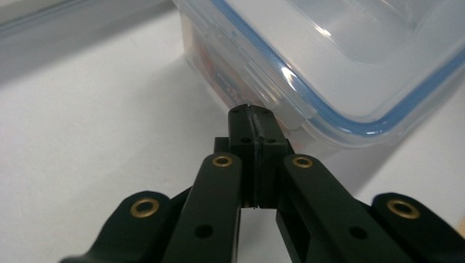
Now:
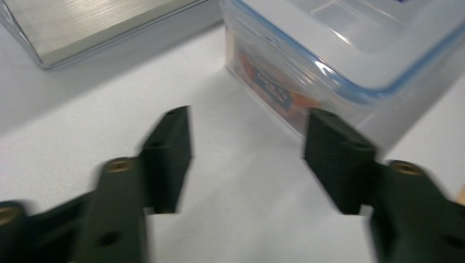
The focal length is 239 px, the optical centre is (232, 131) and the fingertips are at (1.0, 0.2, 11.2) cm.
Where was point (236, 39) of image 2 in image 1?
[191, 24]
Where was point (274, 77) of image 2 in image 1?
[235, 81]
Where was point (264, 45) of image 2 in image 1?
[220, 39]
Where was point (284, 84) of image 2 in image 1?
[246, 94]
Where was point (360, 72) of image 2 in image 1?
[344, 91]
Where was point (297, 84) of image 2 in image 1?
[260, 100]
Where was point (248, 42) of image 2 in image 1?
[199, 31]
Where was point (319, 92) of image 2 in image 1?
[287, 116]
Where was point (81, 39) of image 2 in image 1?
out of view
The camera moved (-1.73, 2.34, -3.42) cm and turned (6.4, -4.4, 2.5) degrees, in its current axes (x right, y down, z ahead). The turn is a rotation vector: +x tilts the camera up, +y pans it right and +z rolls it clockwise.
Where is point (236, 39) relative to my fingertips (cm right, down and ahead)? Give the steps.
Same point in image 1: (191, 24)
Lens distortion: small
Corrected for the turn = (191, 24) rotated by (-6.4, 4.4, -2.5) degrees = (207, 57)
Parallax in x = 207 - 236 = -29 px
Pixels from centre = 207 - 232 = -25 px
Depth = (focal length · move right - pixels from centre · move ahead) / parallax = (239 · (-1.73) - (-25) · (-3.42)) / (-29) = (-413.47 - 85.5) / (-29) = -498.97 / (-29) = 17.2 cm
Right of the camera = (x - centre x) · depth / focal length = (236 - 232) · 17.2 / 239 = 0.3 cm
Down from the camera = (y - centre y) · depth / focal length = (39 - 131) · 17.2 / 239 = -6.6 cm
From the fingertips = (right, down, depth) - fingertips = (0.3, -6.6, 17.2) - (1.0, 0.2, 11.2) = (-0.7, -6.8, 6.0) cm
Between the fingers? no
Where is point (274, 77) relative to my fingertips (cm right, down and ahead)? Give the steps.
Same point in image 1: (235, 81)
Lens distortion: small
Corrected for the turn = (235, 81) rotated by (-6.4, 4.4, -2.5) degrees = (252, 108)
Parallax in y = 108 - 77 = 31 px
Pixels from centre = 108 - 131 = -23 px
Depth = (focal length · move down - pixels from centre · move ahead) / parallax = (239 · 2.34 - (-23) · (-3.42)) / 31 = (559.26 - 78.66) / 31 = 480.6 / 31 = 15.5 cm
Right of the camera = (x - centre x) · depth / focal length = (274 - 232) · 15.5 / 239 = 2.7 cm
Down from the camera = (y - centre y) · depth / focal length = (77 - 131) · 15.5 / 239 = -3.5 cm
From the fingertips = (right, down, depth) - fingertips = (2.7, -3.5, 15.5) - (1.0, 0.2, 11.2) = (1.7, -3.7, 4.3) cm
Between the fingers? no
